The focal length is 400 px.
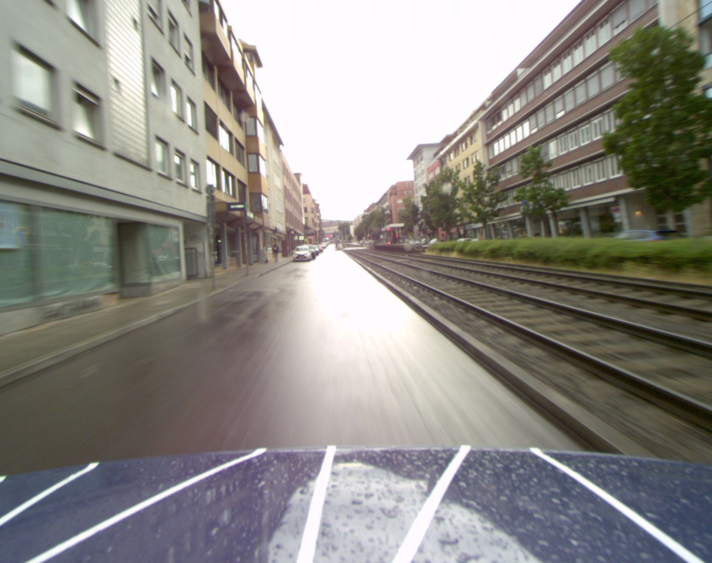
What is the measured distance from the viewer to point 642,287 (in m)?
11.8

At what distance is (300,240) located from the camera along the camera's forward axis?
70.1 metres

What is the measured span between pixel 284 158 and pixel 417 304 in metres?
48.8

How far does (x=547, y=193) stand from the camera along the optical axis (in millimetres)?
31267

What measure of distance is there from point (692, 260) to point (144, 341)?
1257 centimetres

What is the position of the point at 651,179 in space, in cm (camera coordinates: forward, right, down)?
(2007, 1442, -509)

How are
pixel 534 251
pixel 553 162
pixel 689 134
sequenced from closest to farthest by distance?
pixel 534 251 < pixel 689 134 < pixel 553 162

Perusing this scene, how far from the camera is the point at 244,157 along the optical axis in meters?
29.3

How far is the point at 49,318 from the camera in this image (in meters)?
8.15

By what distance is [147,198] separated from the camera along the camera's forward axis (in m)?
12.3

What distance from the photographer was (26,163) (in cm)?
733

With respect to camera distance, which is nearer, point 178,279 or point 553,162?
point 178,279

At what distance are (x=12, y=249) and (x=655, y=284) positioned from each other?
47.5ft

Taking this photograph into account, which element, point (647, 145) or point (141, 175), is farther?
point (647, 145)

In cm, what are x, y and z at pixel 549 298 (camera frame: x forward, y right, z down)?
(997, 463, 36)

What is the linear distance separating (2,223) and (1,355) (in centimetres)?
266

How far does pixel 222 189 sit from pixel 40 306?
1577cm

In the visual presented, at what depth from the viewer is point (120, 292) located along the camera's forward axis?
41.5 ft

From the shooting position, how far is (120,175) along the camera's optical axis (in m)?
10.7

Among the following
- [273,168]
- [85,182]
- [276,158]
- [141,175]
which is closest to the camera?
[85,182]

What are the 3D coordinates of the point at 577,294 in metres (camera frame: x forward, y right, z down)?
(10.02, 5.32, 0.26)

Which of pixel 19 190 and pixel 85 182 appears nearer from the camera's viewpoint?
pixel 19 190

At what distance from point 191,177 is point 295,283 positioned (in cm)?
646
